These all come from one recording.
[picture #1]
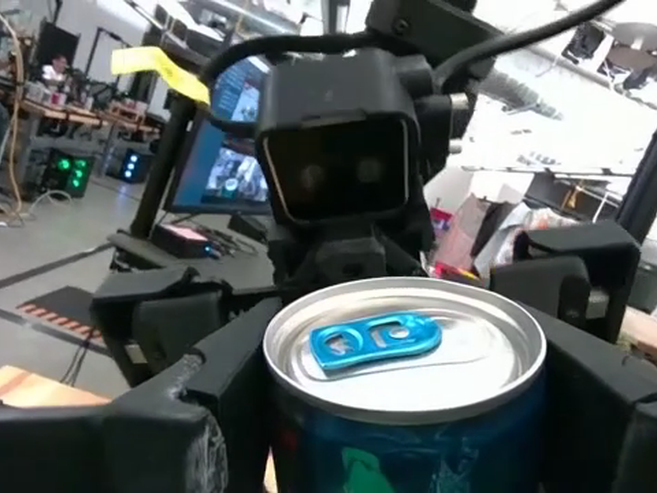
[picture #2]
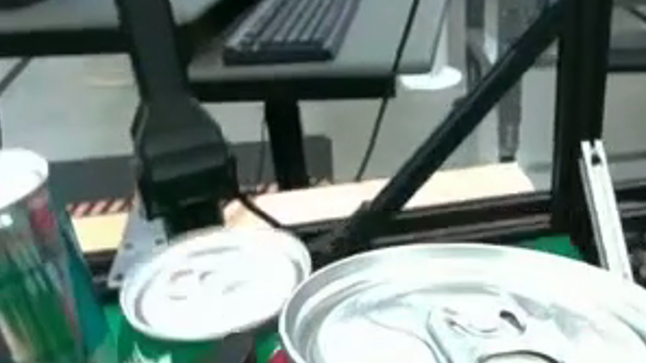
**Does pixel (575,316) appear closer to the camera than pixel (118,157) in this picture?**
yes

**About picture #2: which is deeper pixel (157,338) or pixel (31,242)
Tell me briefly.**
That would be pixel (31,242).

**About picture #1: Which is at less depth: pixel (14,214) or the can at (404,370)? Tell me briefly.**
The can at (404,370) sits closer.

